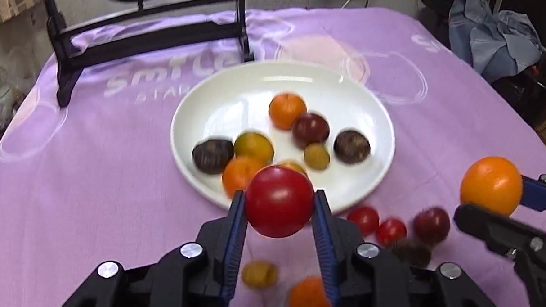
(1) Were the small red tomato at (x=366, y=217) swapped with the red cherry tomato at (x=281, y=195), would the small red tomato at (x=366, y=217) move toward the right side of the frame?
Solution: no
(2) In image pixel coordinates, with x growing rightward, does the small red tomato at (x=366, y=217) have a larger x value than the red cherry tomato at (x=281, y=195)?
Solution: yes
(3) To stretch a string straight from the camera to one object, which needs the shorter string, the red cherry tomato at (x=281, y=195) or the small red tomato at (x=366, y=217)?
Solution: the red cherry tomato
